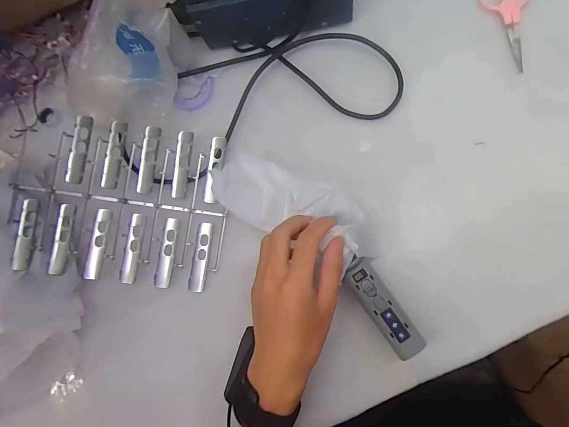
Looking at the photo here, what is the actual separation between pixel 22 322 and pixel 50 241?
0.101 m

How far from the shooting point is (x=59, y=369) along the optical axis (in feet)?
1.227

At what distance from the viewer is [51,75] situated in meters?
0.456

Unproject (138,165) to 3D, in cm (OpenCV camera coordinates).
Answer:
(-16.7, -5.5, 39.7)

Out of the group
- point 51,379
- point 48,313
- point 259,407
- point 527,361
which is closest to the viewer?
point 259,407

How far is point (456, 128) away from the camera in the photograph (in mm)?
362

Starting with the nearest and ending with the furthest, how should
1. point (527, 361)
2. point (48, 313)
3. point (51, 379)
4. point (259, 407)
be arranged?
1. point (259, 407)
2. point (48, 313)
3. point (51, 379)
4. point (527, 361)

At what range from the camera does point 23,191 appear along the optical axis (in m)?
0.400

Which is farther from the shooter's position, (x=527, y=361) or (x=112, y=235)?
(x=527, y=361)

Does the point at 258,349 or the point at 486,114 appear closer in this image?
the point at 258,349

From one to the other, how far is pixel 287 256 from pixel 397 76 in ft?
0.806

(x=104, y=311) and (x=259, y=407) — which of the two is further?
(x=104, y=311)

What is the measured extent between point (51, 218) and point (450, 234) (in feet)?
1.422

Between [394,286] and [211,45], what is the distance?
1.157 ft

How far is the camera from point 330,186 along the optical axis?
0.336m

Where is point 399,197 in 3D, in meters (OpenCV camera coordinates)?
(0.124, -0.017, 0.356)

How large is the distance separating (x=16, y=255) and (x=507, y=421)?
655mm

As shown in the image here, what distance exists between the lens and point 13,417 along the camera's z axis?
0.375 meters

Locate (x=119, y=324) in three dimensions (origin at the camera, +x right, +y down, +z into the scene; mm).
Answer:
(-188, 127, 395)

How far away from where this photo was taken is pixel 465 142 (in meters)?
0.357

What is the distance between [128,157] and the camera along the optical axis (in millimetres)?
398

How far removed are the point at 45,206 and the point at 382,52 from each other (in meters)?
0.418

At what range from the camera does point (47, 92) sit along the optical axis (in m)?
0.461
